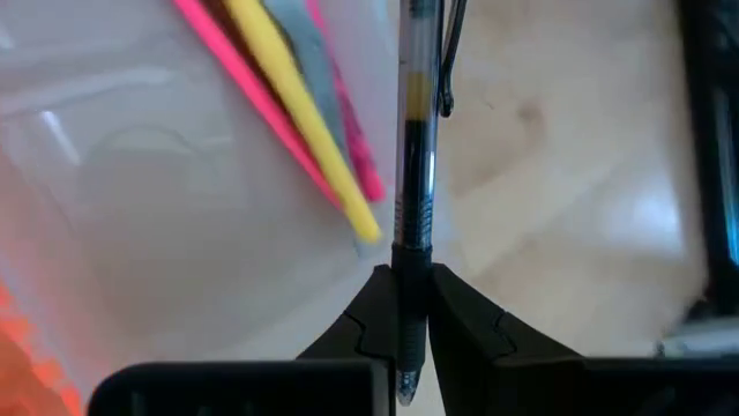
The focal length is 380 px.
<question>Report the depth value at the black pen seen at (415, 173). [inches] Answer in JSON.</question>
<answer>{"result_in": 3.2}</answer>
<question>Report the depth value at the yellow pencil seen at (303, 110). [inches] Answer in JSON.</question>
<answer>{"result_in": 5.7}</answer>
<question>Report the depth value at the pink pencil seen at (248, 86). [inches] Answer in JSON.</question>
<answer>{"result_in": 5.5}</answer>
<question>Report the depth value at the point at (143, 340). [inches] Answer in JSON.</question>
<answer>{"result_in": 5.1}</answer>
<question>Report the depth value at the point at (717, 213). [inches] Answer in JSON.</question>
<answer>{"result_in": 15.2}</answer>
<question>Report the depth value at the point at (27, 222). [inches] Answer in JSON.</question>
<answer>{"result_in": 4.4}</answer>
